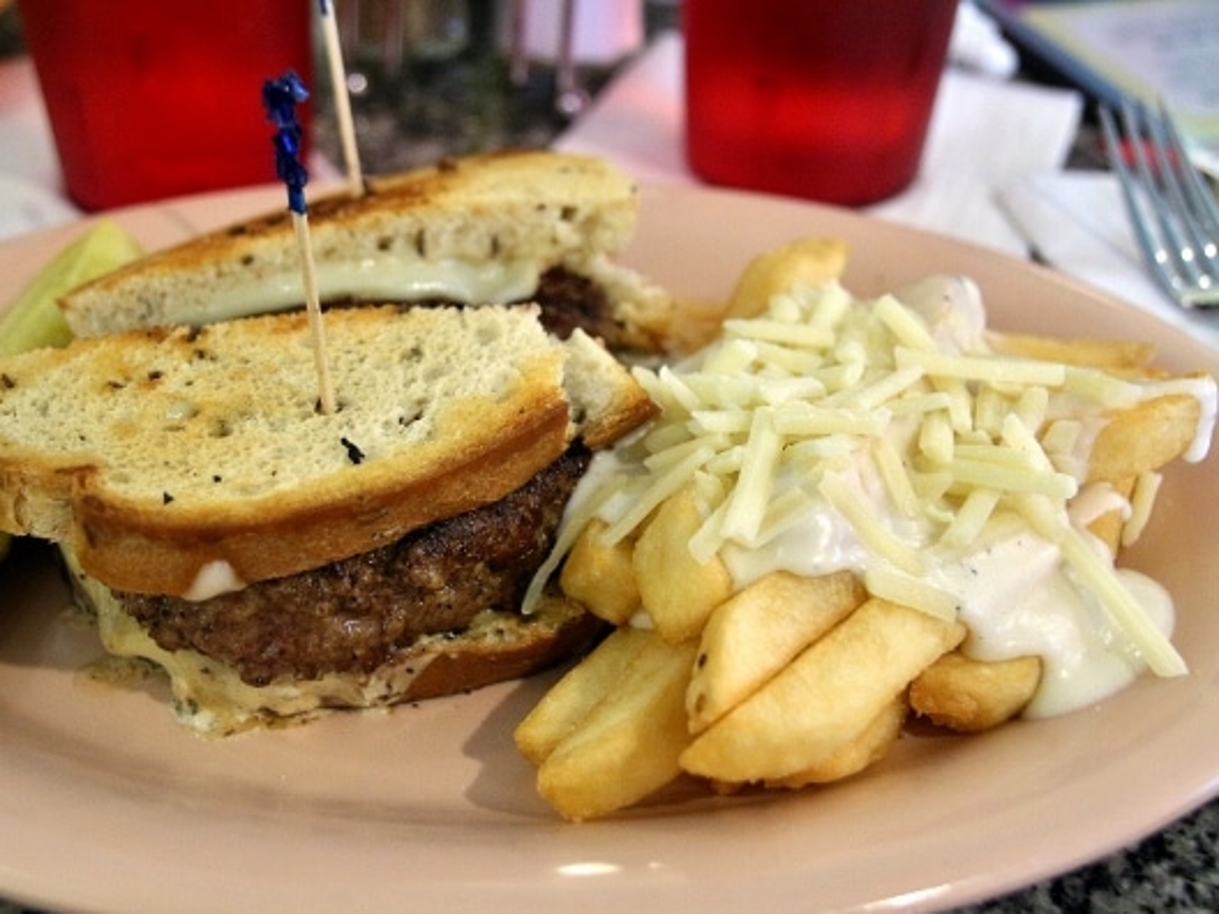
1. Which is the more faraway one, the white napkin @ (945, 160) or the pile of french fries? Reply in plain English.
When the white napkin @ (945, 160) and the pile of french fries are compared by camera distance, the farther is the white napkin.
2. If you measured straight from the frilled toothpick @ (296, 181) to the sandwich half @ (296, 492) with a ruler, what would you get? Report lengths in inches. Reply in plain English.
The vector from the frilled toothpick @ (296, 181) to the sandwich half @ (296, 492) has a length of 2.1in.
